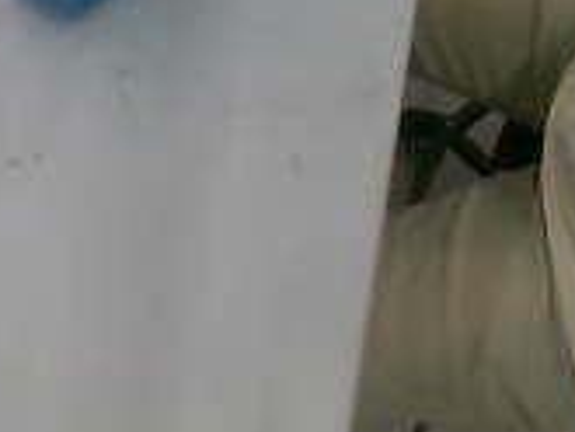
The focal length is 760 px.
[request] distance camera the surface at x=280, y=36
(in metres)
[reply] 0.34
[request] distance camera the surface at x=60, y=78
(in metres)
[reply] 0.33
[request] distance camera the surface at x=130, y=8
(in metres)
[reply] 0.33
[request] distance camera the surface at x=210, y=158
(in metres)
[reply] 0.34
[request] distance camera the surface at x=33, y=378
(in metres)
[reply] 0.32
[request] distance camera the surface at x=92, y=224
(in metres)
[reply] 0.33
